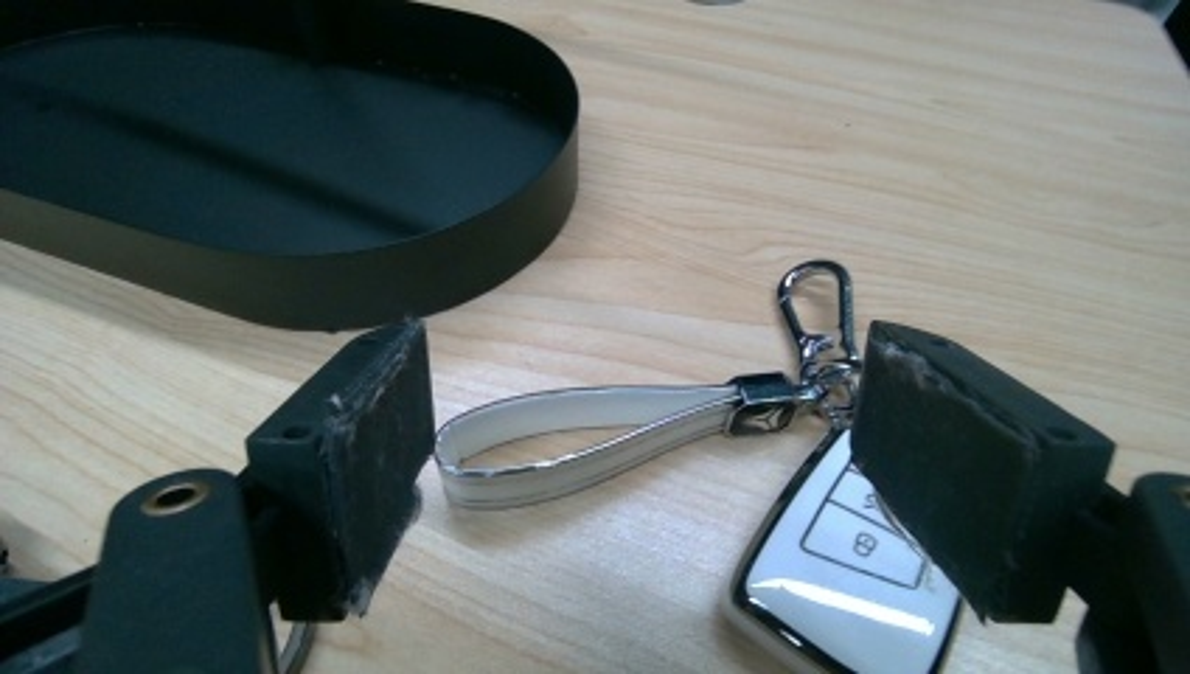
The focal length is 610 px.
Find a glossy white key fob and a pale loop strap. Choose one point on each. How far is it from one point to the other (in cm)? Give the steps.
Glossy white key fob: pixel (846, 602), depth ≈ 11.7 cm
Pale loop strap: pixel (674, 414), depth ≈ 15.0 cm
Gap in the image plane ≈ 4.3 cm
Depth gap = 15.0 - 11.7 = 3.3 cm
Total distance = √(gap in the image plane² + depth gap²) = √(4.3² + 3.3²) = 5.4 cm
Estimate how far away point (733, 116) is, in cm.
26.8
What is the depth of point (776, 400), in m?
0.152
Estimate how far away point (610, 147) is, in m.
0.248
